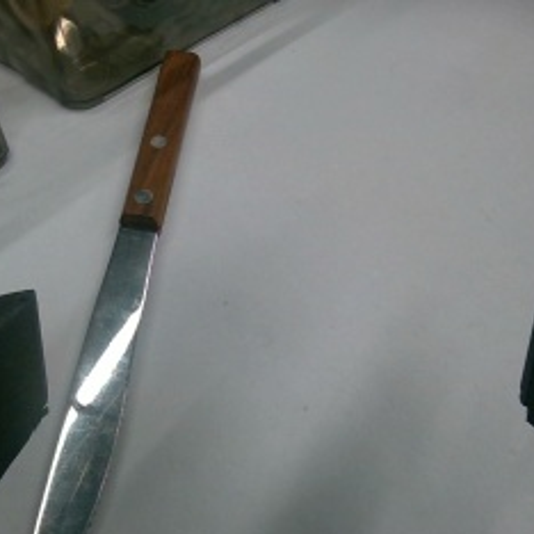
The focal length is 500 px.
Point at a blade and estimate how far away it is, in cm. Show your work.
Position in the image: (90, 423)
Edges: (74, 384), (125, 397)
Span in pixels = √((125 - 74)² + (397 - 384)²) = 53 px
Real span ≈ 1.4 cm
Distance from the camera = focal length · real span / span in pixels = 500 · 1.4 / 53 = 13.2 cm
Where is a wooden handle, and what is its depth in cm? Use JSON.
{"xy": [147, 197], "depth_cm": 16.5}
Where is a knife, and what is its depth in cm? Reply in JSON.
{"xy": [96, 393], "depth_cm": 13.3}
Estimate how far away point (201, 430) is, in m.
0.131
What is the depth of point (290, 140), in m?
0.201
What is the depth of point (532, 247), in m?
0.177
